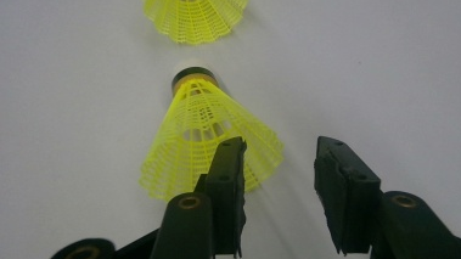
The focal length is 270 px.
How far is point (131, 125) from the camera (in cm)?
16.0
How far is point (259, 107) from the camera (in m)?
0.17
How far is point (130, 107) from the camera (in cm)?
16.4
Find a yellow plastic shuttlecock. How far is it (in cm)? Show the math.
Pixel: (194, 17)
Edge pixels: (151, 20), (240, 20)
Span in pixels = 240 - 151 = 89 px
Real span: about 5.7 cm
Depth = focal length * real span / span in pixels = 270 * 5.7 / 89 = 17.3 cm
